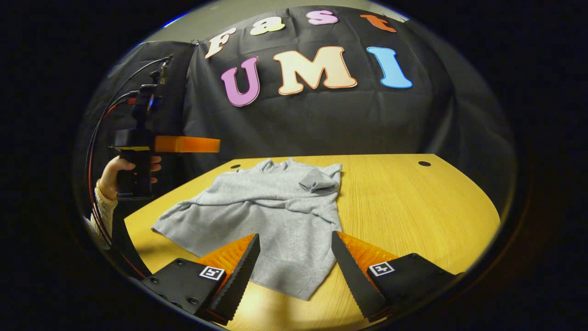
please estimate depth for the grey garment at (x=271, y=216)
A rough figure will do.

297 millimetres

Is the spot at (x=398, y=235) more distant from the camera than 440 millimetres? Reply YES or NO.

NO

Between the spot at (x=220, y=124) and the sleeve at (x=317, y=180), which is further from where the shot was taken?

the spot at (x=220, y=124)

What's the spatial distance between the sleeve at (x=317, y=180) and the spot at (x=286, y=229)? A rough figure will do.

176 millimetres

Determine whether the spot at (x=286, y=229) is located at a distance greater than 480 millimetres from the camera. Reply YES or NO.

NO

